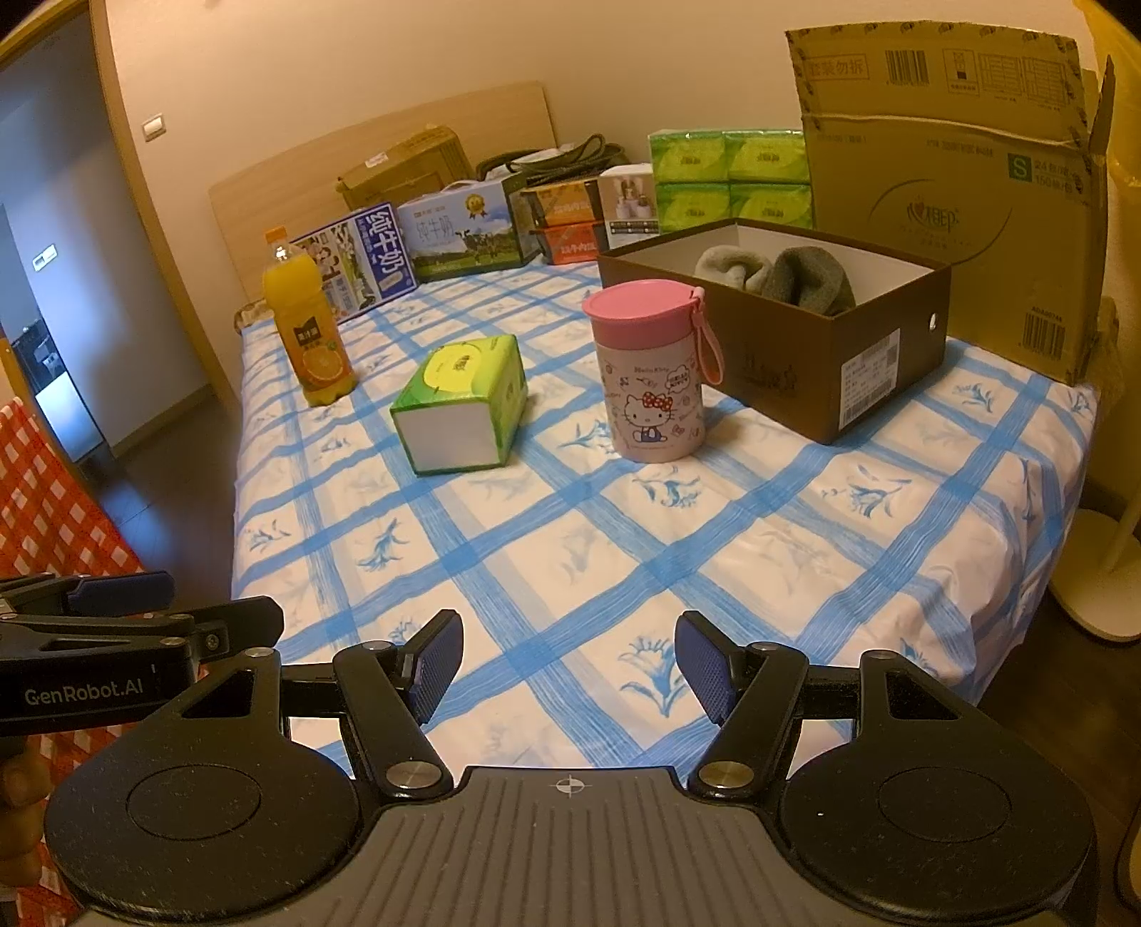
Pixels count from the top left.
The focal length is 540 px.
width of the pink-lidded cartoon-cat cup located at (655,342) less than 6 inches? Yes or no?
Yes.
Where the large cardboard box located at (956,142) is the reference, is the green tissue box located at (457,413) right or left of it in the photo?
left
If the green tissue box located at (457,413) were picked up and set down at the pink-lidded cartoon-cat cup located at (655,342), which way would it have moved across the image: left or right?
right
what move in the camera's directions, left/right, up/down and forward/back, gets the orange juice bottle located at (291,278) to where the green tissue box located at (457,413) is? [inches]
right: 11.4, then down: 9.1, then back: 6.6
